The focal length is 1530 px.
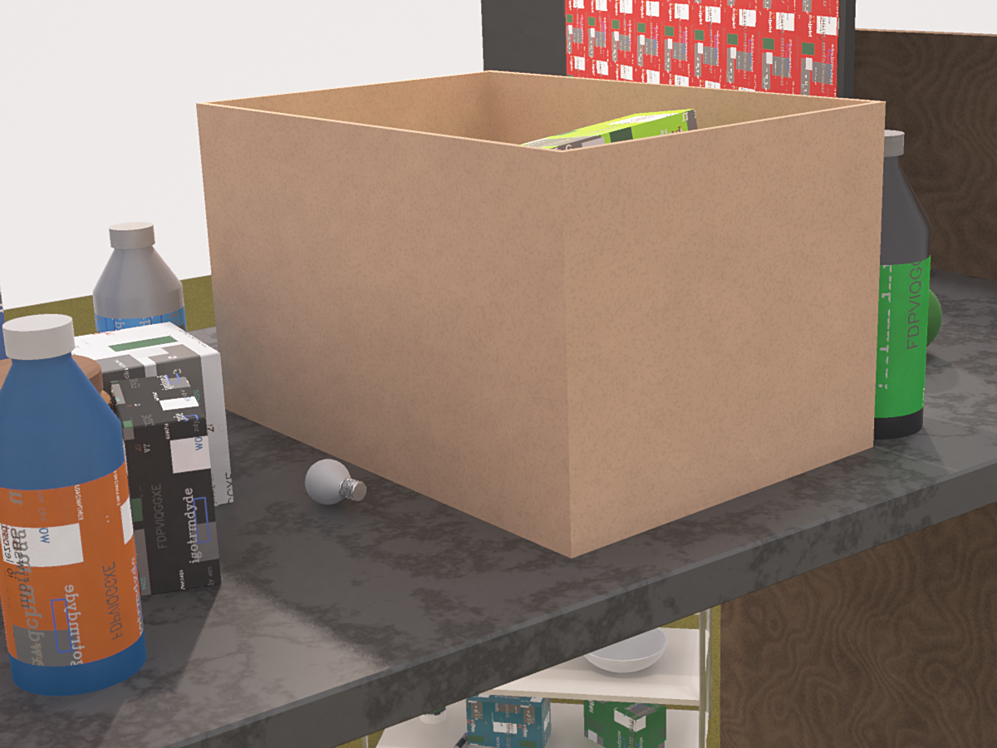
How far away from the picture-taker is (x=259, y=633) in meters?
0.755

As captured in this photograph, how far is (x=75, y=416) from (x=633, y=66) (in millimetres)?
875

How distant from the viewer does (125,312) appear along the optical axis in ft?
3.381

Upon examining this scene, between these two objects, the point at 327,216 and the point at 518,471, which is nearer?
the point at 518,471

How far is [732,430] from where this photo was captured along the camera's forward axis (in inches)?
35.21

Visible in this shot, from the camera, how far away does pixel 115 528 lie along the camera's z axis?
2.283ft

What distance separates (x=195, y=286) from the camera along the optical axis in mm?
5800

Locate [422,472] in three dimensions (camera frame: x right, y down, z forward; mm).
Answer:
(-46, 60, 927)

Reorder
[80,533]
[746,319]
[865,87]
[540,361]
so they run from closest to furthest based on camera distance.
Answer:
[80,533] < [540,361] < [746,319] < [865,87]

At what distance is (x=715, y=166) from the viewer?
0.841 metres

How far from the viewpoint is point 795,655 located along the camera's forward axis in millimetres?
1733

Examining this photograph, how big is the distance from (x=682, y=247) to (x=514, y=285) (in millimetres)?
96

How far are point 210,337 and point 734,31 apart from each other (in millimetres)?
507

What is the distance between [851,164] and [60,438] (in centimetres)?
49.5

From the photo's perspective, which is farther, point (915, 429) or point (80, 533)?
point (915, 429)

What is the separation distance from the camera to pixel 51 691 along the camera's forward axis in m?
0.700

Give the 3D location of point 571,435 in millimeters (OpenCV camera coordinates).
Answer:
(38, 33, 812)

